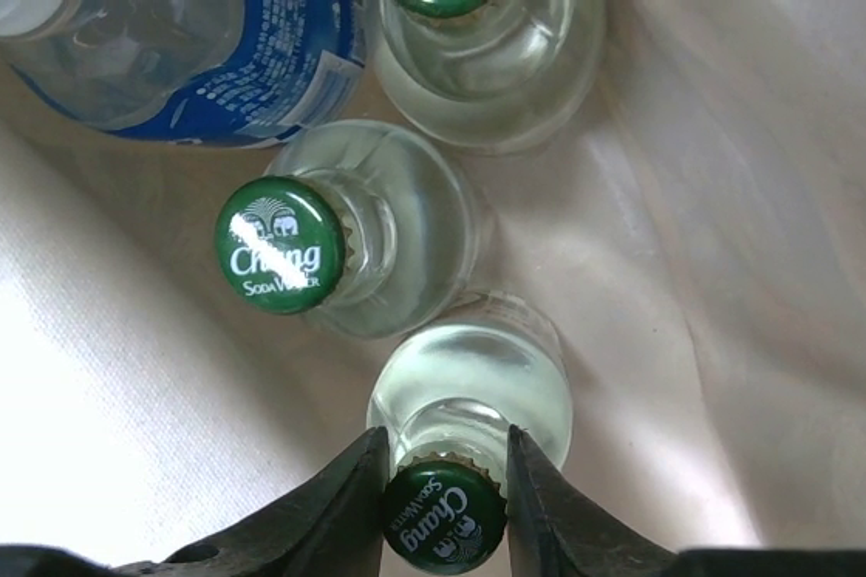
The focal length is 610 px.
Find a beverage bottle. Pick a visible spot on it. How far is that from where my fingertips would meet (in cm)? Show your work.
Where the fingertips would meet: at (446, 443), depth ~ 14.9 cm
Beverage bottle: at (228, 73), depth ~ 12.1 cm
Ahead = object depth - fingertip depth = 12.1 - 14.9 = -2.8 cm
Right of the fingertips ~ -4.3 cm
Down from the fingertips ~ -7.7 cm
Total distance = sqrt(ahead**2 + right**2 + down**2) = sqrt((-2.8)**2 + (-4.3)**2 + (-7.7)**2) = 9.3 cm
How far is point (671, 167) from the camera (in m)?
0.223
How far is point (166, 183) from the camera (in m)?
0.184
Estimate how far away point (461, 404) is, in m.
0.164
